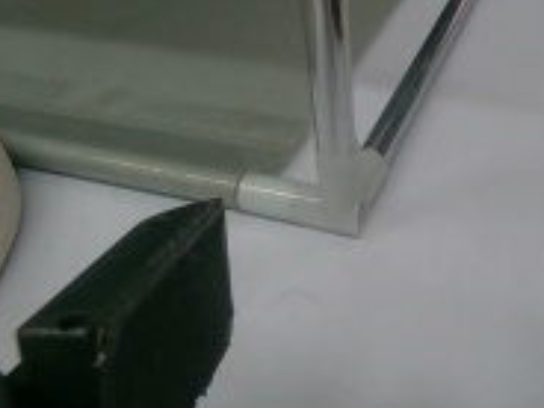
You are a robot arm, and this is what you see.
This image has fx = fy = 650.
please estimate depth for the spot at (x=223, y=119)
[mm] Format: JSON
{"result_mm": 227}

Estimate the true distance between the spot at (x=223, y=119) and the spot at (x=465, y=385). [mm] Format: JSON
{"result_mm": 127}

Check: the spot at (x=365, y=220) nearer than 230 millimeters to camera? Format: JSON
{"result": true}

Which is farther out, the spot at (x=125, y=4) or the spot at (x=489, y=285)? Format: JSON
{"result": "spot at (x=125, y=4)"}

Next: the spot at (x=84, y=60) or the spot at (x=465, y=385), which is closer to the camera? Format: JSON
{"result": "spot at (x=465, y=385)"}

